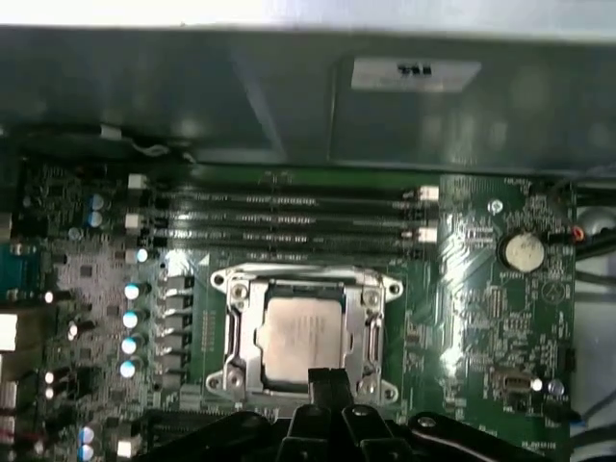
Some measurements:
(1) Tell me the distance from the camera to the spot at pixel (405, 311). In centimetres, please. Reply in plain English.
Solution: The distance from the camera to the spot at pixel (405, 311) comes out to 20.3 centimeters.
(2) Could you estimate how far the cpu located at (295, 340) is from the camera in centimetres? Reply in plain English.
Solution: The cpu located at (295, 340) sits 19.7 centimeters from the camera.
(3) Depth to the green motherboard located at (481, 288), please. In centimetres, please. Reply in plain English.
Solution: The distance from the camera to the green motherboard located at (481, 288) is 20.3 centimeters.
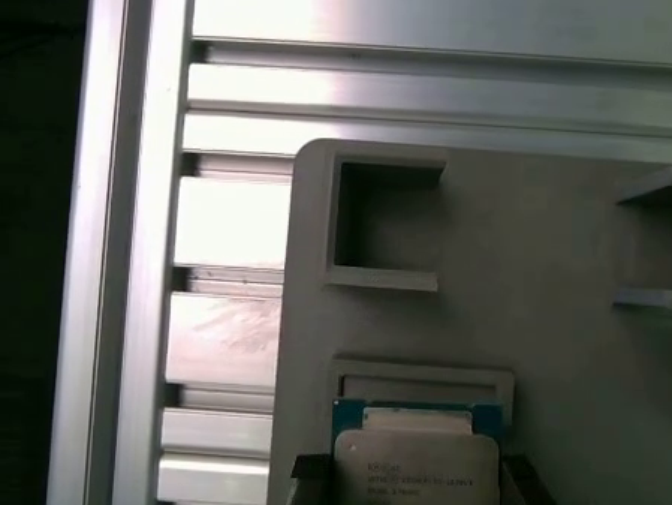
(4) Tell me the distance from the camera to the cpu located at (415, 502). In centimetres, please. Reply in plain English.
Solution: The distance from the camera to the cpu located at (415, 502) comes out to 14.9 centimeters.
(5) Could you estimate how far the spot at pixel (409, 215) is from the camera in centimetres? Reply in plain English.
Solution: The spot at pixel (409, 215) sits 19.7 centimeters from the camera.
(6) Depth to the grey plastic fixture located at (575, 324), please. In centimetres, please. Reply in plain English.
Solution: The distance from the camera to the grey plastic fixture located at (575, 324) is 19.0 centimeters.
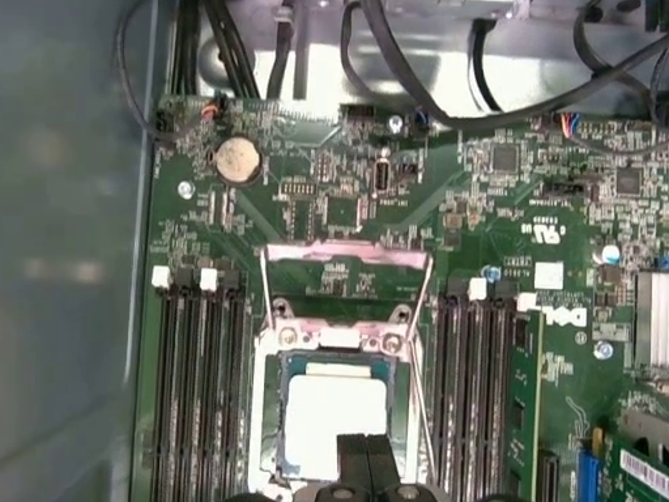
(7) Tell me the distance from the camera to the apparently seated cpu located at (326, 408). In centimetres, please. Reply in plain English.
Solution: The distance from the camera to the apparently seated cpu located at (326, 408) comes out to 22.7 centimeters.
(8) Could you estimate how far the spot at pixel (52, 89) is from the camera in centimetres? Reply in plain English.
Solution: The spot at pixel (52, 89) sits 15.5 centimeters from the camera.
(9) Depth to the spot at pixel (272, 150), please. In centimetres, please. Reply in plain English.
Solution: The distance from the camera to the spot at pixel (272, 150) is 23.9 centimeters.
